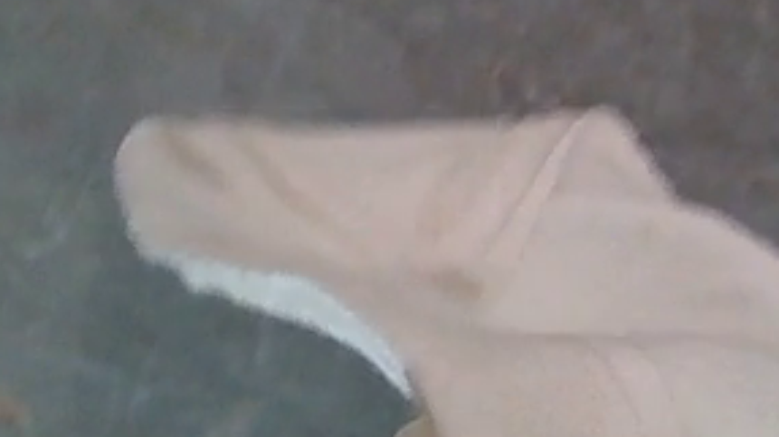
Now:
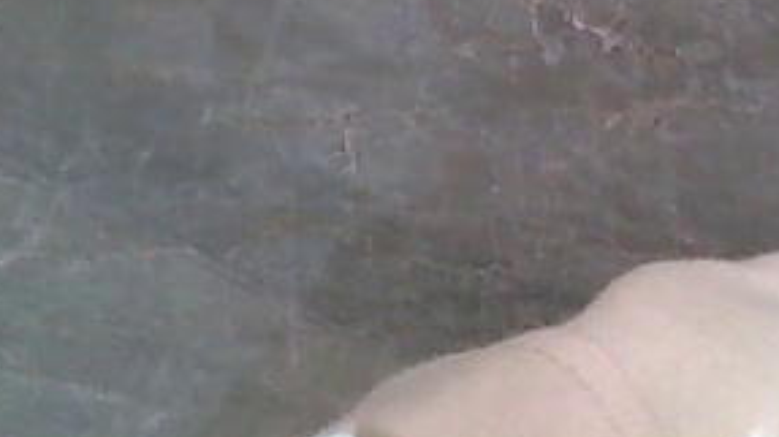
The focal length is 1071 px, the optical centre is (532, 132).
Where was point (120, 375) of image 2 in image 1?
[119, 355]
